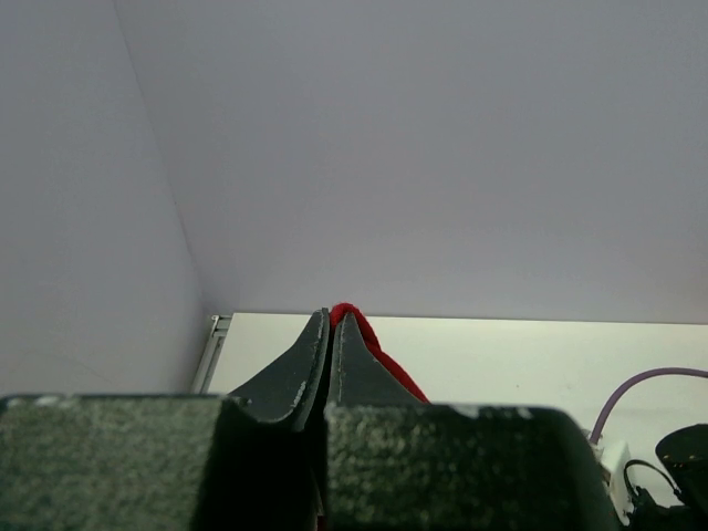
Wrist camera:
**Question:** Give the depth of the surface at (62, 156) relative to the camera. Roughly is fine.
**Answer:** about 0.42 m

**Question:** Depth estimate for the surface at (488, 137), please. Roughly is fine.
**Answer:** about 0.58 m

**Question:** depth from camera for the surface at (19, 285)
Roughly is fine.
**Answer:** about 0.37 m

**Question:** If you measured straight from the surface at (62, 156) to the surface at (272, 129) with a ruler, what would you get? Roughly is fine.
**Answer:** about 0.25 m

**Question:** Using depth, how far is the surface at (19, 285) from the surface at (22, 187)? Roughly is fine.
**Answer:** about 0.09 m

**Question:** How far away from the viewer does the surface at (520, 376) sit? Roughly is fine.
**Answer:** about 0.70 m

